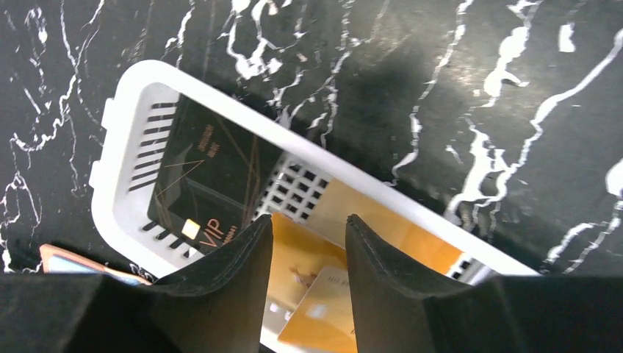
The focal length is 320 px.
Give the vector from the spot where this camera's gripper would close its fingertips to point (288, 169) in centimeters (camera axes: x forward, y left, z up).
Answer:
(1.5, 1.0, 2.4)

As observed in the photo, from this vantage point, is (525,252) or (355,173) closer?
(355,173)

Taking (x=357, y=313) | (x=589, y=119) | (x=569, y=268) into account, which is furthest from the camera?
(x=569, y=268)

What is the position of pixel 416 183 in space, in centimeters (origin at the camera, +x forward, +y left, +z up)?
(16.5, -5.4, -0.2)

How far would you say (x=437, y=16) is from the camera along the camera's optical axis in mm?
140

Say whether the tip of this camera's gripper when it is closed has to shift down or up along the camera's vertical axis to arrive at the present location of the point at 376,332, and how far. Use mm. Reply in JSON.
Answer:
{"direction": "down", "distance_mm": 18}

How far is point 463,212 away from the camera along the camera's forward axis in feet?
0.536

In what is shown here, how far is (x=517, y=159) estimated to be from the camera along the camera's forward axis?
0.150m

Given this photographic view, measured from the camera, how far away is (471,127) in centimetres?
15.0

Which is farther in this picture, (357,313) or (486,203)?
(486,203)

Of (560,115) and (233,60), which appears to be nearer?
(560,115)

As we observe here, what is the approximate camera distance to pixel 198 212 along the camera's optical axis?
7.03 inches

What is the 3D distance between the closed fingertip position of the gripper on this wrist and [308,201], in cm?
2.2

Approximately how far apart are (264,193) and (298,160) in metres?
0.025

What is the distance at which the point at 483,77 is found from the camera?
143 millimetres

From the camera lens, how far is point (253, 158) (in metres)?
0.161

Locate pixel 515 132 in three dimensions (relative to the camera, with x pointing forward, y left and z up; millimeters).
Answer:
(147, -94, 22)

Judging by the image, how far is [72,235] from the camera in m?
0.239

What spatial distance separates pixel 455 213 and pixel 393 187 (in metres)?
0.034

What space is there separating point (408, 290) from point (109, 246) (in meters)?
0.241

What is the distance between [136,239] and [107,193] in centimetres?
2.9

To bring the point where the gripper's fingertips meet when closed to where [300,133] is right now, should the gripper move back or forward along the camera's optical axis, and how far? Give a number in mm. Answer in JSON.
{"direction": "forward", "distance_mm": 22}

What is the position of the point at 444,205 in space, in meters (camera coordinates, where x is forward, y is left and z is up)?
(0.165, -0.069, -0.013)

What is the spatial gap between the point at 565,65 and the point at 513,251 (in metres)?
0.090

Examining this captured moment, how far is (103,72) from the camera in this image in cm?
18.9

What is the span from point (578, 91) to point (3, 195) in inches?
14.67

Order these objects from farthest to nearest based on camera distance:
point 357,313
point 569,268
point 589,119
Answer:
1. point 569,268
2. point 589,119
3. point 357,313
